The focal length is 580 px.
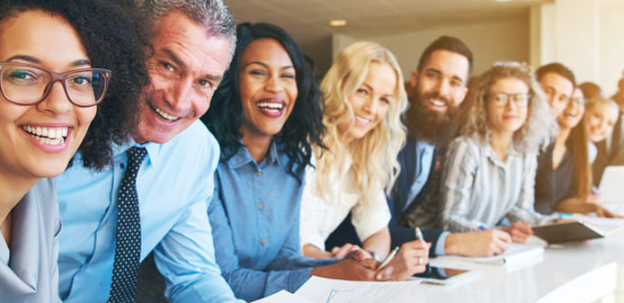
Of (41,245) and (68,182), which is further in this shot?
(68,182)

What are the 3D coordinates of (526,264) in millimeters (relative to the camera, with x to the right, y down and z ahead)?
(774, 410, 2122)

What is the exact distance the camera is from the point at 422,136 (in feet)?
9.47

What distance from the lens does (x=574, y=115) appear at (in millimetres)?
4105

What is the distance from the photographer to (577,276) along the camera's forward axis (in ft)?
6.25

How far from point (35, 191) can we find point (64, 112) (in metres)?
0.16

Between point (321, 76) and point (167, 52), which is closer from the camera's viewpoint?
point (167, 52)

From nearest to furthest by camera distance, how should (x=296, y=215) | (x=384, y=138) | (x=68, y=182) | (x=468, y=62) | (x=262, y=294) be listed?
1. (x=68, y=182)
2. (x=262, y=294)
3. (x=296, y=215)
4. (x=384, y=138)
5. (x=468, y=62)

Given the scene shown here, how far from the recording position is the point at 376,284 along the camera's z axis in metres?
1.21

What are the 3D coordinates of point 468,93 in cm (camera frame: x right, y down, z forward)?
(86, -32, 326)

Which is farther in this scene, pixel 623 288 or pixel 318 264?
pixel 623 288

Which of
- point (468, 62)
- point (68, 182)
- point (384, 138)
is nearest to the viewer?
point (68, 182)

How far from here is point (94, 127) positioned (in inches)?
44.8

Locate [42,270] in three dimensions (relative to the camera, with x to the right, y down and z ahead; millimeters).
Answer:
(-437, 193, 926)

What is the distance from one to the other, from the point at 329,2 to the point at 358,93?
5613 millimetres

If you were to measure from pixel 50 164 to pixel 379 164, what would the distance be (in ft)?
5.67

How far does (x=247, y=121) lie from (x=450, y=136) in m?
1.50

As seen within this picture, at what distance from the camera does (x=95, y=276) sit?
4.75 ft

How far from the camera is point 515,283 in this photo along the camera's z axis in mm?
1813

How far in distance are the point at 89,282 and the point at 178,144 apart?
42 centimetres

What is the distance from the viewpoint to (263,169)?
6.23 ft

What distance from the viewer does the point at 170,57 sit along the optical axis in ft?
4.61

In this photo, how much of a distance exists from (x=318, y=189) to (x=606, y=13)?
24.1 ft
